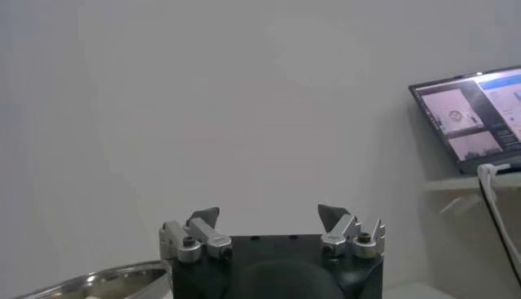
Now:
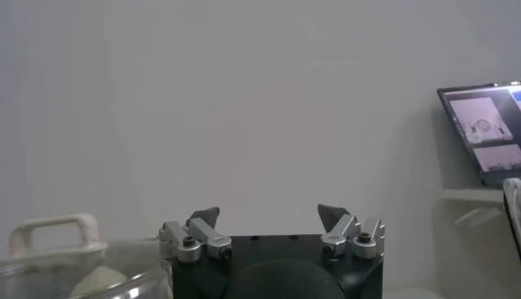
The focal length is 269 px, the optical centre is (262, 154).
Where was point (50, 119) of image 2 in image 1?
[28, 152]
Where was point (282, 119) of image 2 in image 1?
[262, 129]
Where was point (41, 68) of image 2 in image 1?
[16, 101]
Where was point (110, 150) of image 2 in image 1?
[93, 177]
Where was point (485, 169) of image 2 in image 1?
[462, 158]
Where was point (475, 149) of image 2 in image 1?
[450, 140]
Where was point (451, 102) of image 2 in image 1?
[423, 97]
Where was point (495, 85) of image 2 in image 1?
[463, 77]
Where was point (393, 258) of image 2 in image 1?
[386, 255]
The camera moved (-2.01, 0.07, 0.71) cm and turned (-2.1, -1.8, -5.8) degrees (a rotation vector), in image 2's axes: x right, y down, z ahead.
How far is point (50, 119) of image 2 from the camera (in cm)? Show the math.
Match in image 1: (28, 152)
Lens distortion: small
Without the rotation = (28, 152) rotated by (2.1, 1.8, 5.8) degrees = (44, 120)
Shift in x = 44 − 50 = -6 px, too small to triangulate
Depth by eye ≈ 63.5 cm
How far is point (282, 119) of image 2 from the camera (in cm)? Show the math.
Match in image 1: (262, 129)
Lens distortion: small
Without the rotation = (262, 129) rotated by (2.1, 1.8, 5.8) degrees = (273, 120)
Shift in x = 273 − 282 = -9 px, too small to triangulate
Depth by eye ≈ 68.0 cm
